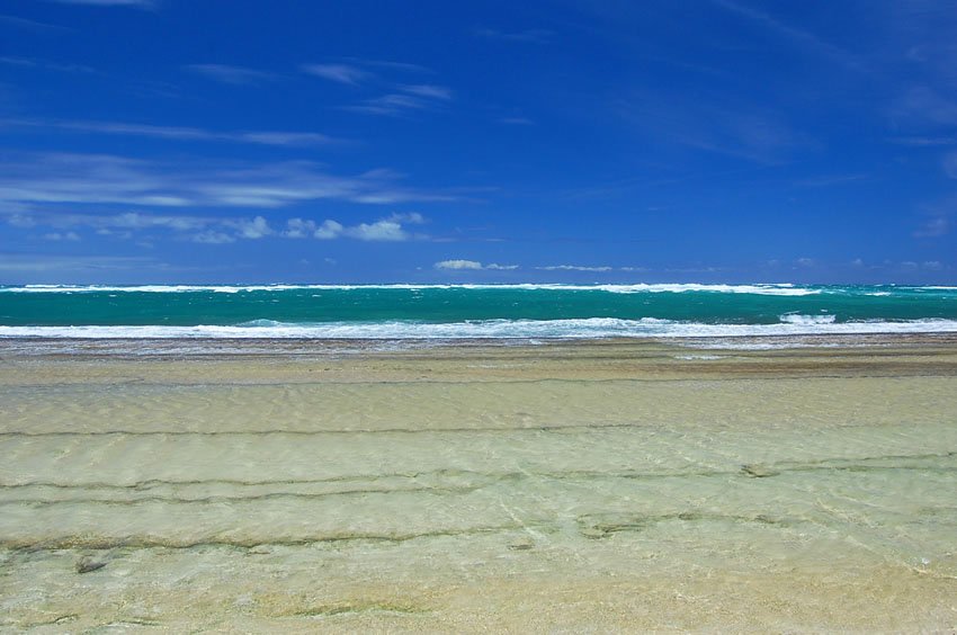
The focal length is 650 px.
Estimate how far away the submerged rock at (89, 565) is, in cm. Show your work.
Opposite edges: (76, 568), (106, 562)
Physical span ~ 22.4 cm
Span in pixels = sqrt((106 - 76)**2 + (568 - 562)**2) = 31 px
Depth = focal length * physical span / span in pixels = 650 * 22.4 / 31 = 469.7 cm
